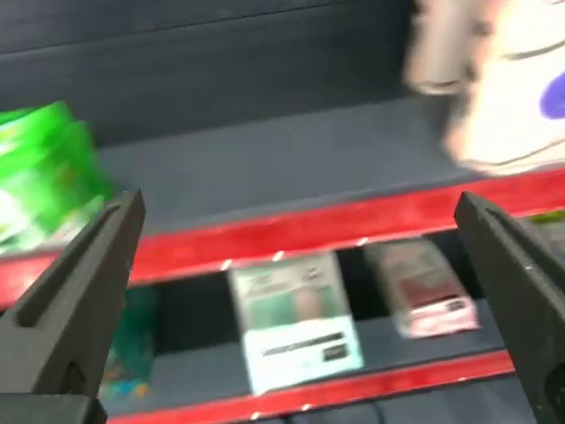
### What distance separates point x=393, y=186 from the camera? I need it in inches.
Somewhere near 13.6 inches.

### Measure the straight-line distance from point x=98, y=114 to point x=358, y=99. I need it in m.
Close to 0.292 metres.

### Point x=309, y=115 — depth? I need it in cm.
43.3 centimetres or so.

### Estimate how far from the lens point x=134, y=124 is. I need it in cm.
About 43.9 centimetres.

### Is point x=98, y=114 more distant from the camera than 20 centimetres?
yes

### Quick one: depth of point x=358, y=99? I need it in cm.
I'd say 45.1 centimetres.

